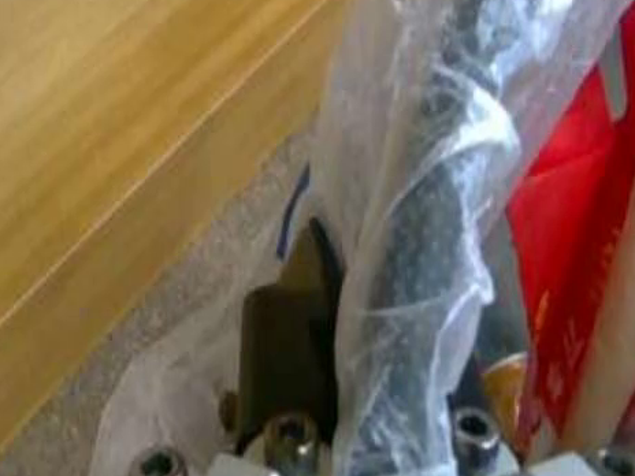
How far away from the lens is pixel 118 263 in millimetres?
326

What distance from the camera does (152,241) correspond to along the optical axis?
344mm

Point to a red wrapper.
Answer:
(600, 192)

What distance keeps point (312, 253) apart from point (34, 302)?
193 mm

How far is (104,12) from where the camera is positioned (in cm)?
33.8

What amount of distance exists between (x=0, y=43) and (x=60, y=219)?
8.2 cm

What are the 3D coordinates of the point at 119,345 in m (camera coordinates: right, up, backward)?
(-0.108, -0.044, -0.357)

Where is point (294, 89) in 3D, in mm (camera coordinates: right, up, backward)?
(-14, 67, -403)

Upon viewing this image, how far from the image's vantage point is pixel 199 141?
0.335 m

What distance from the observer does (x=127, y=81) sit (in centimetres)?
32.4

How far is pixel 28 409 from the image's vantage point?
1.064ft

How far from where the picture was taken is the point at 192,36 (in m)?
0.345

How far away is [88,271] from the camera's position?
30.3 cm

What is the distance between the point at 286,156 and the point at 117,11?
13.4 centimetres
